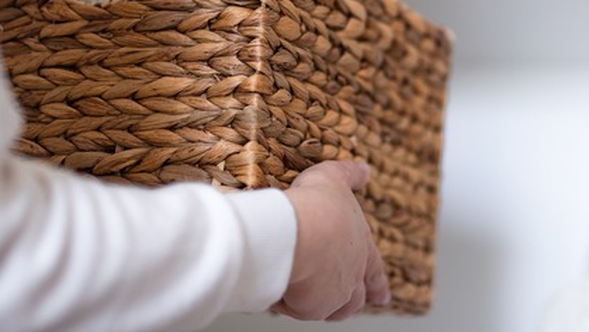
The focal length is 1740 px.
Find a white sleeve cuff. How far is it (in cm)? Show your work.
Position in the image: (263, 248)
Endpoints: (257, 311), (269, 189)
Apparent size = √((269 - 257)² + (311 - 189)²) = 123 px
Physical size ≈ 8.2 cm
Depth = focal length · physical size / apparent size = 1740 · 8.2 / 123 = 116.0 cm
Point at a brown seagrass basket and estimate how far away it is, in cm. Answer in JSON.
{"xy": [234, 73], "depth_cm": 130.0}
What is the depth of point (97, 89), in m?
1.326
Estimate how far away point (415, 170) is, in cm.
156.4
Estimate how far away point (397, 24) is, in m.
1.512
